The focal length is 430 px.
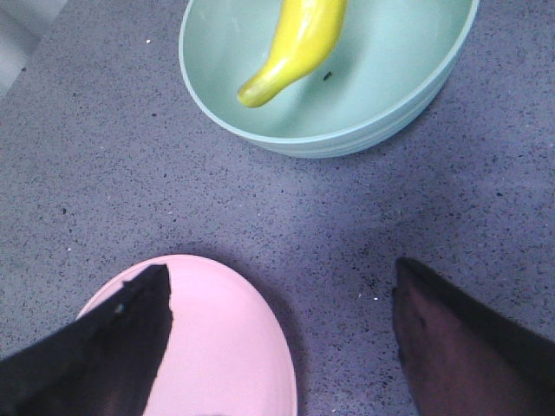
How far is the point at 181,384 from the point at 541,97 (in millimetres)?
324

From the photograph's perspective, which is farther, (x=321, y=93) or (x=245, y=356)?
(x=321, y=93)

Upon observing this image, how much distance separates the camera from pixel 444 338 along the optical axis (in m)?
0.087

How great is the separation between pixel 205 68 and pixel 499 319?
26.4cm

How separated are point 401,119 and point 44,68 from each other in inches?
16.90

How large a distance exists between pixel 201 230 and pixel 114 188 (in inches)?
4.18

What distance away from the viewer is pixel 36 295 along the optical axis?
385mm

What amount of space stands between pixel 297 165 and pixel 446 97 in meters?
0.122

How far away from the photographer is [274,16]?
35.7 cm

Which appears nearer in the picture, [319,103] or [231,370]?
[231,370]

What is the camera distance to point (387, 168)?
0.317m

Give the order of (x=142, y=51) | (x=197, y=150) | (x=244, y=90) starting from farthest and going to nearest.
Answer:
(x=142, y=51) > (x=197, y=150) > (x=244, y=90)

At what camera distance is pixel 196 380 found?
12.08 inches

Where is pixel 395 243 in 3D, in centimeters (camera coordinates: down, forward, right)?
(3.6, 29.7, 8.2)

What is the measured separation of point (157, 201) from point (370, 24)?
0.764 ft

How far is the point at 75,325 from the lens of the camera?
7.9 centimetres

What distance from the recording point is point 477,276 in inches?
10.76

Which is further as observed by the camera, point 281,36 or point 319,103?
point 319,103

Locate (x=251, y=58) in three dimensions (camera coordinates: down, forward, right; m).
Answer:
(-0.106, 0.344, -0.021)

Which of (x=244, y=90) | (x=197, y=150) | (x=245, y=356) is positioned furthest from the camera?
(x=197, y=150)

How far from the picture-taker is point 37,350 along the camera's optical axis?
0.229 ft

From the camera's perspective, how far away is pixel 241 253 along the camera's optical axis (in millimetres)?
334

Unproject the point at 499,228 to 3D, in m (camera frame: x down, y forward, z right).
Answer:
(0.024, 0.279, 0.143)
